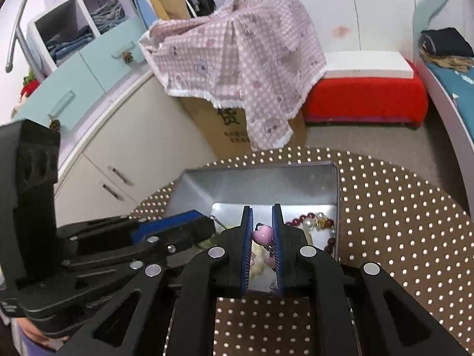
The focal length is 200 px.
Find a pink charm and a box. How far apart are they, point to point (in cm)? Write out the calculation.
Pink charm: pixel (263, 236), depth ≈ 11.8 cm
Box: pixel (222, 127), depth ≈ 95.8 cm
Difference across the image ≈ 28.7 cm
Depth difference = 95.8 − 11.8 = 84.0 cm
Total distance = √(difference across the image² + depth difference²) = √(28.7² + 84.0²) = 88.8 cm
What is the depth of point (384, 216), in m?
0.163
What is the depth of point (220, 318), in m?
0.149
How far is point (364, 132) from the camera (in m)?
1.129
